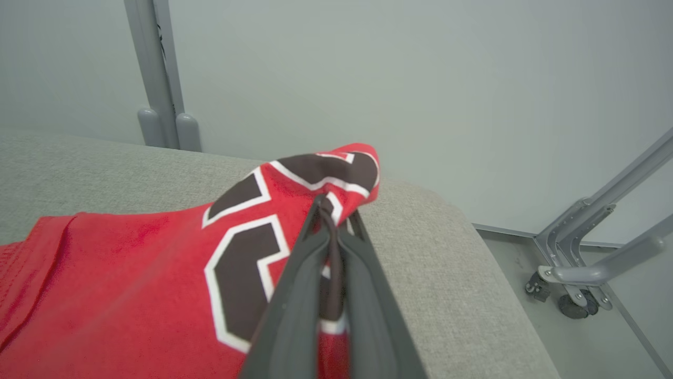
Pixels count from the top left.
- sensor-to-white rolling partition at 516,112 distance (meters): 0.490
